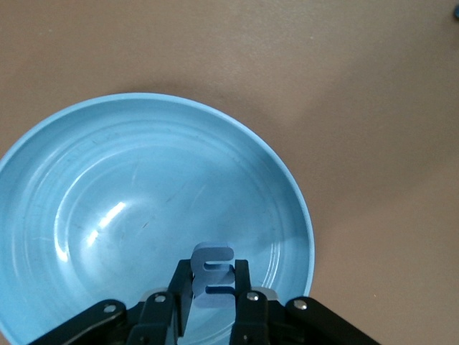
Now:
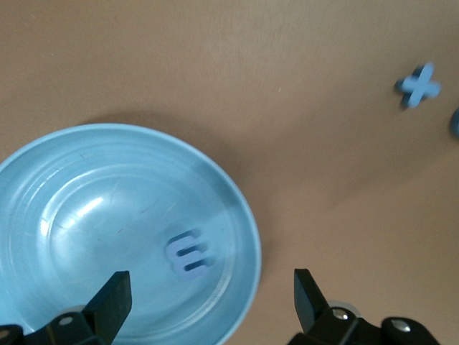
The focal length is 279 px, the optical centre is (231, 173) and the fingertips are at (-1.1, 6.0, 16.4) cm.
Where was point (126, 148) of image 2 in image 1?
[142, 127]
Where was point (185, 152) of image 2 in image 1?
[211, 119]
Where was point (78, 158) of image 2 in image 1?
[90, 145]
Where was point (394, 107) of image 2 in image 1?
[456, 37]
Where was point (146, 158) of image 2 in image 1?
[166, 136]
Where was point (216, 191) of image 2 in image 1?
[252, 166]
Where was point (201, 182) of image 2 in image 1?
[232, 157]
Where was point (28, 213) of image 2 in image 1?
[42, 214]
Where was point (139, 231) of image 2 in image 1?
[166, 223]
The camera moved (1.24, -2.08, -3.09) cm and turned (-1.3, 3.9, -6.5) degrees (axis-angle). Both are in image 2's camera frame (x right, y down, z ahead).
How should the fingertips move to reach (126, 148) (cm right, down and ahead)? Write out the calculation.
Same point in image 1: (142, 127)
Lens distortion: small
Corrected for the turn = (142, 127) rotated by (1.3, -3.9, 6.5) degrees = (127, 108)
Disparity in y = 108 − 148 = -40 px
Pixels from centre = 108 − 173 = -65 px
Depth = (focal length × move down − pixels from centre × move ahead) ÷ disparity = (279 × (-2.08) − (-65) × (-3.09)) ÷ (-40) = (-580.32 − 200.85) ÷ (-40) = -781.17 ÷ (-40) = 19.5 cm
Right of the camera = (x − centre x) × depth ÷ focal length = (126 − 231) × 19.5 ÷ 279 = -7.3 cm
Down from the camera = (y − centre y) × depth ÷ focal length = (148 − 173) × 19.5 ÷ 279 = -1.7 cm
From the fingertips = (right, down, depth) − fingertips = (-7.3, -1.7, 19.5) − (-1.1, 6.0, 16.4) = (-6.2, -7.7, 3.1) cm
Would the fingertips close on that exact spot? no
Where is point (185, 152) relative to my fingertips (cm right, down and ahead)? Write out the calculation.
Same point in image 1: (211, 119)
Lens distortion: small
Corrected for the turn = (211, 119) rotated by (1.3, -3.9, 6.5) degrees = (198, 109)
Disparity in y = 109 − 152 = -43 px
Pixels from centre = 109 − 173 = -64 px
Depth = (focal length × move down − pixels from centre × move ahead) ÷ disparity = (279 × (-2.08) − (-64) × (-3.09)) ÷ (-43) = (-580.32 − 197.76) ÷ (-43) = -778.08 ÷ (-43) = 18.1 cm
Right of the camera = (x − centre x) × depth ÷ focal length = (185 − 231) × 18.1 ÷ 279 = -3.0 cm
Down from the camera = (y − centre y) × depth ÷ focal length = (152 − 173) × 18.1 ÷ 279 = -1.4 cm
From the fingertips = (right, down, depth) − fingertips = (-3.0, -1.4, 18.1) − (-1.1, 6.0, 16.4) = (-1.9, -7.4, 1.7) cm
Would the fingertips close on that exact spot? no
